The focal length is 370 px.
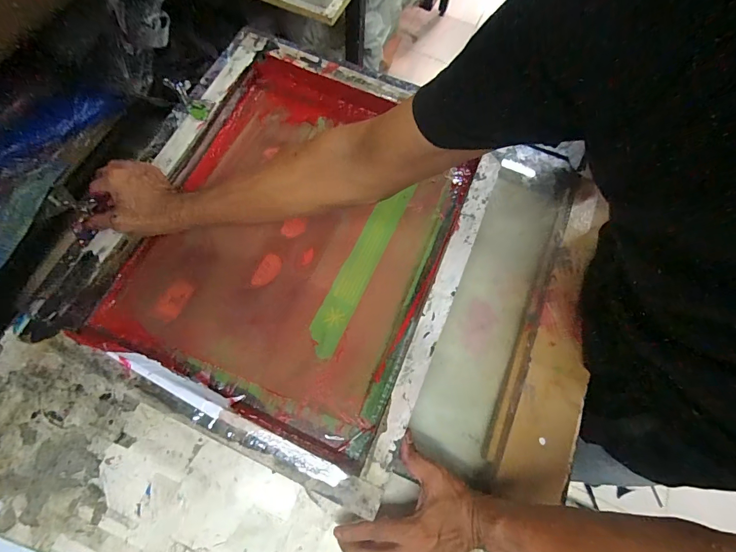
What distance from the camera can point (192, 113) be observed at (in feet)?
1.736

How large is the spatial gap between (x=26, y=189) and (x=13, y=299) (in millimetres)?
215

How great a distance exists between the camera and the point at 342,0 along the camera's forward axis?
794mm

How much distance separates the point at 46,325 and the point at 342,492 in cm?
38.9

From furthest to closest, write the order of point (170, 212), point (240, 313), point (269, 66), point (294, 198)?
point (269, 66), point (240, 313), point (170, 212), point (294, 198)

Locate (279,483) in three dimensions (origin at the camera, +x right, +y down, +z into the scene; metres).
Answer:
(-0.103, 0.241, 0.432)

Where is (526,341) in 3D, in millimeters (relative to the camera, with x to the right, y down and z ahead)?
(212, 87, 504)

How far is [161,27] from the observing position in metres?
0.704

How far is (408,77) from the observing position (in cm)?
168.6

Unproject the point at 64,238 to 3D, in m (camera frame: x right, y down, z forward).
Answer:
(-0.611, -0.075, 0.728)

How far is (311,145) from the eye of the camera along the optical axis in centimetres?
38.8

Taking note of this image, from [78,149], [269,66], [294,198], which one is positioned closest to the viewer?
[294,198]

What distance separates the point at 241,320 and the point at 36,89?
0.581 m

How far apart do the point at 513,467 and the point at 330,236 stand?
1.233 ft

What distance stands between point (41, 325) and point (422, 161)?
465 mm

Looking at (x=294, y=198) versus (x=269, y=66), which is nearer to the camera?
(x=294, y=198)

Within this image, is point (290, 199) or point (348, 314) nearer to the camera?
point (290, 199)

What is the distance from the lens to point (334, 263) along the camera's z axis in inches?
20.67

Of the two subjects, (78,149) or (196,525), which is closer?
(196,525)

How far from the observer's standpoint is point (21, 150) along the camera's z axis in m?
0.664

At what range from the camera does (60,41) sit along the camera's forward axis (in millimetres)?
589

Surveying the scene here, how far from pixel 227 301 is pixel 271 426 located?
0.554 ft

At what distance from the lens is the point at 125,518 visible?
0.406m
